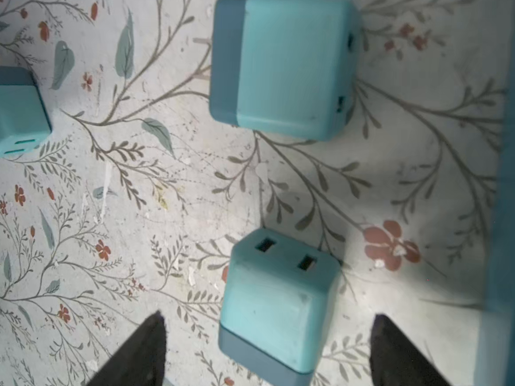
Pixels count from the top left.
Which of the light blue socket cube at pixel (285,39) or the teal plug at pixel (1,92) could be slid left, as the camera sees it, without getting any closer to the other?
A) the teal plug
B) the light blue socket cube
A
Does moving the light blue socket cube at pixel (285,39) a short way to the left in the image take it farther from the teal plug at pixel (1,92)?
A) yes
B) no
B
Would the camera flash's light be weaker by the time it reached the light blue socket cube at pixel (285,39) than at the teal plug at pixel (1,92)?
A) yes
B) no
B
